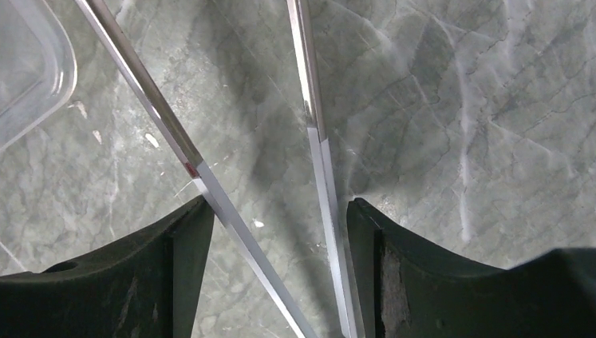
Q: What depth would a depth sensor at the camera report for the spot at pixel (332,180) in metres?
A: Approximately 0.159 metres.
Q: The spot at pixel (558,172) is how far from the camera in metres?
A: Approximately 0.137 metres.
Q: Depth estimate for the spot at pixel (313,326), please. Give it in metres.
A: Approximately 0.201 metres.
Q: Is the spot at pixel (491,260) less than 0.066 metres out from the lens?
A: No.
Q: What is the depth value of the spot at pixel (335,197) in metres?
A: Approximately 0.162 metres.
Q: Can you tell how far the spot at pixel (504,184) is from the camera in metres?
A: Approximately 0.143 metres.
